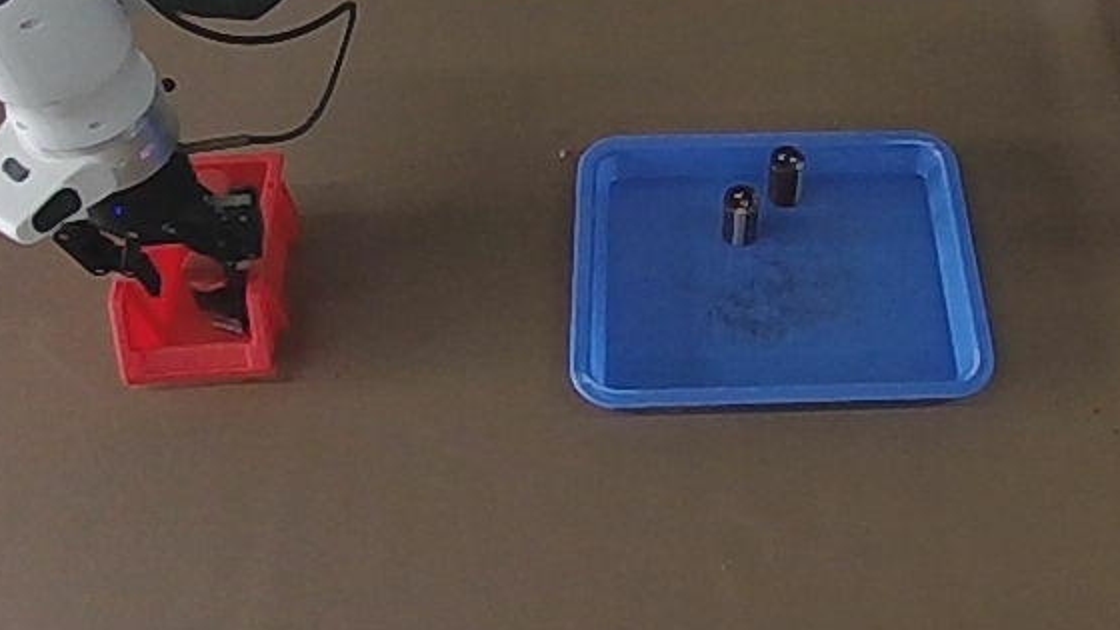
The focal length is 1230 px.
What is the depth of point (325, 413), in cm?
96.0
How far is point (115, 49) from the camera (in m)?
0.71
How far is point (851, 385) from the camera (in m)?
0.96
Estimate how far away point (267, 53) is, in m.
1.18
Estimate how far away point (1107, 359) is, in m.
1.00
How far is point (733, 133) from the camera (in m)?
1.10
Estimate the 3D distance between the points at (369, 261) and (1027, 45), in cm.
65.5
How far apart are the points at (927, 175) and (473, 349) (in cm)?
42.4
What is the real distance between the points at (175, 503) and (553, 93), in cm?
47.9
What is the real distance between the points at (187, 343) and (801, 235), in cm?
51.0
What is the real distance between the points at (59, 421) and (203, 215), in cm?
23.5
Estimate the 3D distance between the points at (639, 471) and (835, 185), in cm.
32.0
